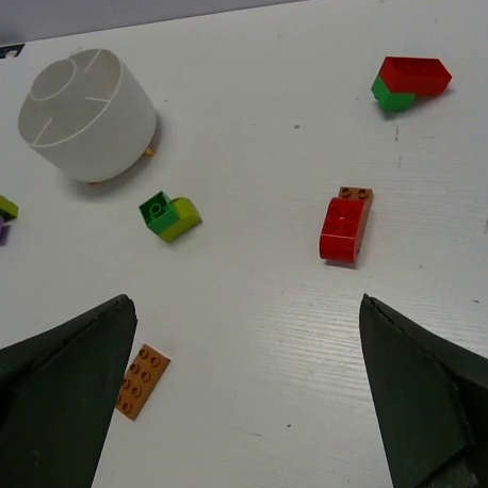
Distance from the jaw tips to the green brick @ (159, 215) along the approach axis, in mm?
231 mm
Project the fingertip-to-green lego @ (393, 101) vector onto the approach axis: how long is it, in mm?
311 mm
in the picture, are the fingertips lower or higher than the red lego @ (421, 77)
lower
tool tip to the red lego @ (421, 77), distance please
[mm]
359 mm
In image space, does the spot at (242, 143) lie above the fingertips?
yes
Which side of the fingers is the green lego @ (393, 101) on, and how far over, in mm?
right by 135 mm
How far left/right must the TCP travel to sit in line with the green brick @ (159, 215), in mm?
left by 106 mm
